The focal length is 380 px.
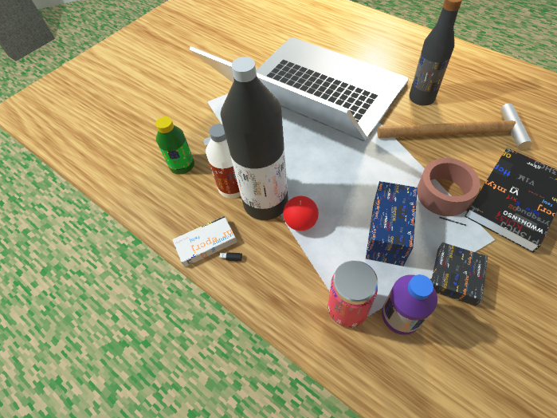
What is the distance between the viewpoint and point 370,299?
1.679 ft

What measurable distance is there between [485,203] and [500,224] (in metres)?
0.047

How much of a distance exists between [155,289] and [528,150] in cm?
135.3

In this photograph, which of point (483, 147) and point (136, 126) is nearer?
point (483, 147)

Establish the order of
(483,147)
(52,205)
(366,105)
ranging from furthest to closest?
(52,205) → (366,105) → (483,147)

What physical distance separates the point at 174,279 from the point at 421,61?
1221 millimetres

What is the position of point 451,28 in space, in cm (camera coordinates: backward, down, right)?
(-71.6, -34.7, 33.2)

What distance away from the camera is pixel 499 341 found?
22.71 inches

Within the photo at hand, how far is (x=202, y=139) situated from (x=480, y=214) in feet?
1.902

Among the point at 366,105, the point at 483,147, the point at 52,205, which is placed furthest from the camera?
the point at 52,205

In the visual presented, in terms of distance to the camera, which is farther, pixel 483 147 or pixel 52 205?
pixel 52 205

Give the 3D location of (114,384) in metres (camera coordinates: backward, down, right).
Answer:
(-1.368, 0.619, -0.579)

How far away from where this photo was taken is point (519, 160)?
0.724 metres

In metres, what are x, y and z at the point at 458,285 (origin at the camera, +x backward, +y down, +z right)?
(-0.597, 0.120, 0.285)

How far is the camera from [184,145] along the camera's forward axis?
29.30 inches

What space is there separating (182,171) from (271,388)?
89.7 centimetres

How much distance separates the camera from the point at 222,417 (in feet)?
4.230

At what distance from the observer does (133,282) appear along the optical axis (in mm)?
1573

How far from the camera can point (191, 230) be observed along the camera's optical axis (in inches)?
27.33

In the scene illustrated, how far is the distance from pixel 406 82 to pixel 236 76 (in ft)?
1.815

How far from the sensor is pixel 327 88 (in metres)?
0.885

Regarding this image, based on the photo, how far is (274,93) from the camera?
2.470ft
